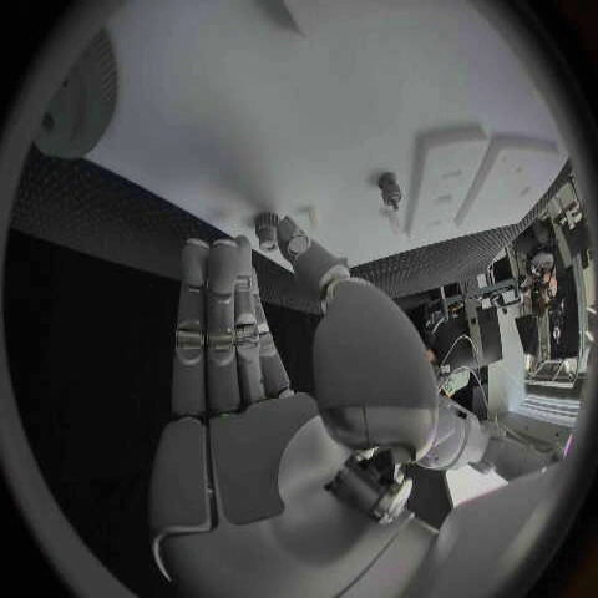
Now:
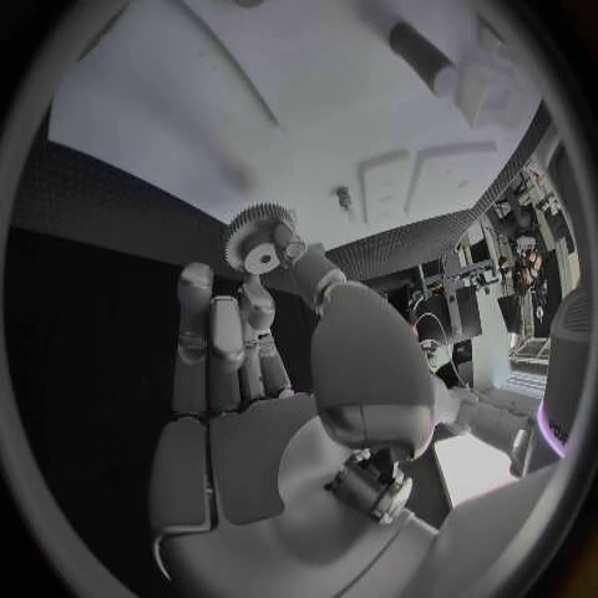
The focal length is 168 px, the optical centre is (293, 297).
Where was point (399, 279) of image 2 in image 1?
[418, 298]
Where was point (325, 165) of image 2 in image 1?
[370, 127]
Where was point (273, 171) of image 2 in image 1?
[280, 130]
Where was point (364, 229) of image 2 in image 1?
[402, 243]
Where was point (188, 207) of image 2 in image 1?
[159, 199]
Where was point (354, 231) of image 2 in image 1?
[390, 244]
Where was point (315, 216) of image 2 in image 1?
[344, 218]
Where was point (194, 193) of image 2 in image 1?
[160, 175]
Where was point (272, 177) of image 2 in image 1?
[278, 143]
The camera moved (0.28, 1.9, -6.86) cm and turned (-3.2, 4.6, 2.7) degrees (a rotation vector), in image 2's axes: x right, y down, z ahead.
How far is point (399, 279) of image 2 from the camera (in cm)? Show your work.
Match in image 1: (418, 298)
Lens distortion: too large to triangulate
Depth by eye ≈ 127.2 cm
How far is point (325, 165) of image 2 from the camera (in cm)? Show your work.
Match in image 1: (370, 127)
Lens distortion: too large to triangulate
Depth by eye ≈ 13.3 cm
